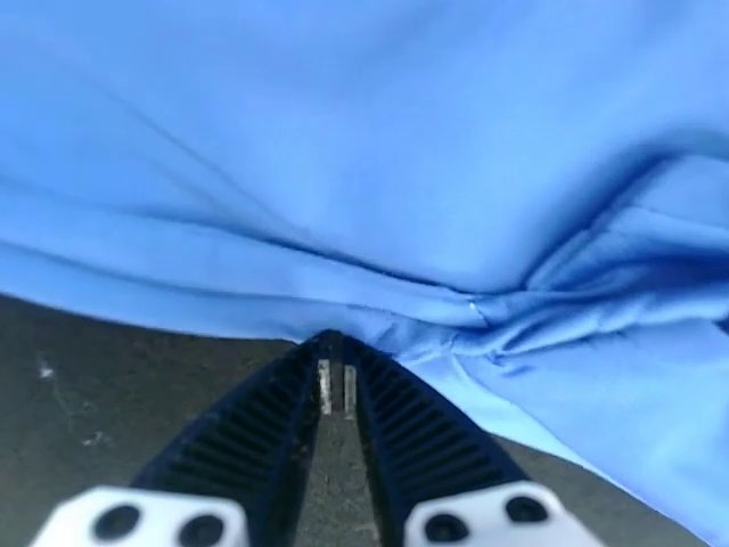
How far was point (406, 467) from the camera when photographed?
87 mm

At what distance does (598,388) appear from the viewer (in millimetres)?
135

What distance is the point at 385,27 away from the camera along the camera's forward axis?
0.340 feet

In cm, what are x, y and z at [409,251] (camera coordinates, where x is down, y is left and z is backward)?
(-0.4, -1.2, -12.6)

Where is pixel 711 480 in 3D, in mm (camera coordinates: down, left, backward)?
(63, -103, -151)

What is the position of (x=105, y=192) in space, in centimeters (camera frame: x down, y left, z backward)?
(-1.7, 6.0, -12.3)

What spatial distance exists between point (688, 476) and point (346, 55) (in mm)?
150

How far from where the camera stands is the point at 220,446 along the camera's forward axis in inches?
3.56

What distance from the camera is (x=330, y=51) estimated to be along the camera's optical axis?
10.6 centimetres

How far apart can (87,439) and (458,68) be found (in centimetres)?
16.7

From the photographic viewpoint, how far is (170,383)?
0.158 meters

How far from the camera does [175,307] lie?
0.445ft

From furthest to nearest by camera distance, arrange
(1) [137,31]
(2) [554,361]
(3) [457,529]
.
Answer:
(2) [554,361]
(1) [137,31]
(3) [457,529]

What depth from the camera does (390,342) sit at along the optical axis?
0.441 ft

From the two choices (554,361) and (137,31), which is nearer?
(137,31)

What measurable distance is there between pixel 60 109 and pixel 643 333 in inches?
5.69

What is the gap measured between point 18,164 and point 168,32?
0.049m

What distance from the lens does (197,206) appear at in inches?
4.87

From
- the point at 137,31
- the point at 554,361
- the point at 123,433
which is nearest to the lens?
the point at 137,31

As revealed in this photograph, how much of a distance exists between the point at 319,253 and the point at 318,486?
3.78 inches

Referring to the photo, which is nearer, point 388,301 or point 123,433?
point 388,301

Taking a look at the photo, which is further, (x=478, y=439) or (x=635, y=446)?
(x=635, y=446)

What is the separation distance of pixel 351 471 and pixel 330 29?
136mm
